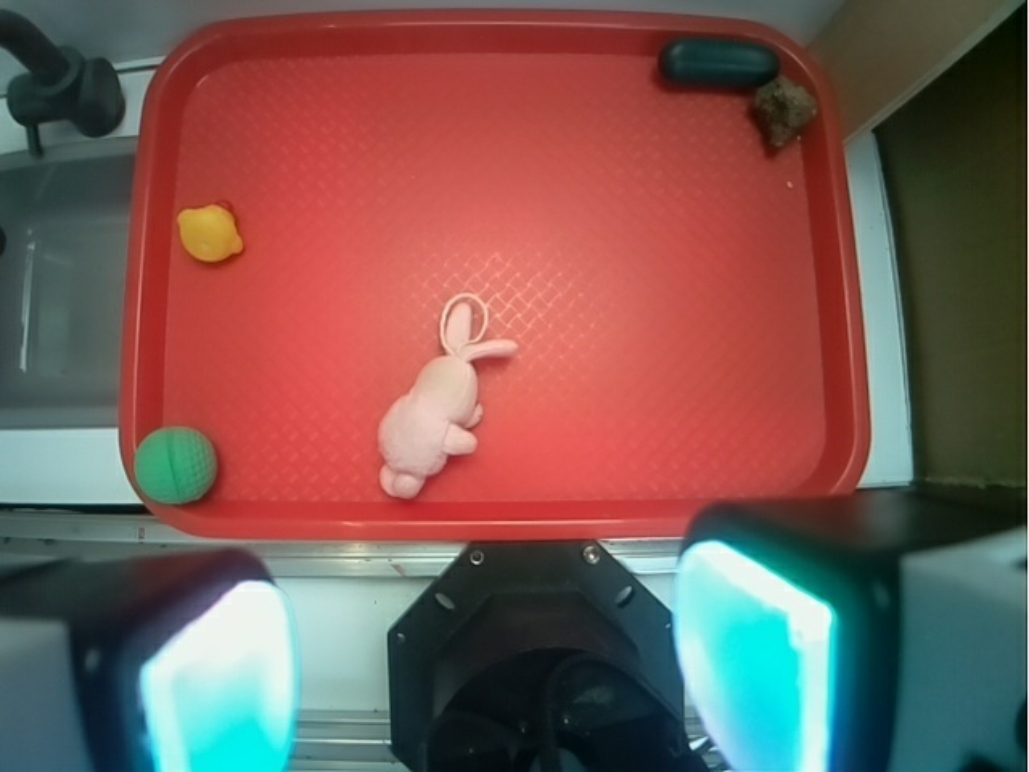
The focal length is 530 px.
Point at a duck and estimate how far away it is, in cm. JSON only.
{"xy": [211, 234], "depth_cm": 29.7}
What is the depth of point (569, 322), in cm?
30.9
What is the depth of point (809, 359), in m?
0.31
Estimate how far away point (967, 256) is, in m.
0.27
